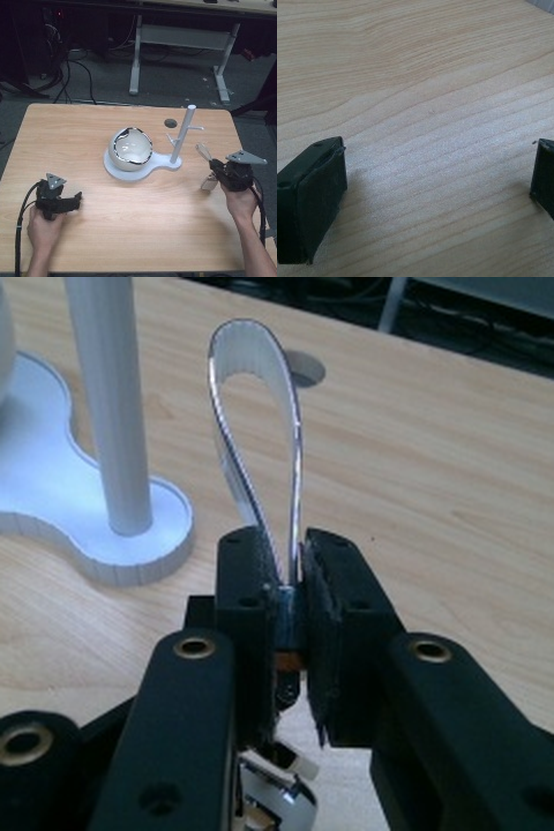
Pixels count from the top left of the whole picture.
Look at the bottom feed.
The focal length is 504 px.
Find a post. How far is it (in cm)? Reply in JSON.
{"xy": [104, 390], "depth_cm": 17.2}
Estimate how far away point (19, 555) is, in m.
0.237
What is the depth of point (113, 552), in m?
0.224
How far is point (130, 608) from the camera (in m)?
0.222
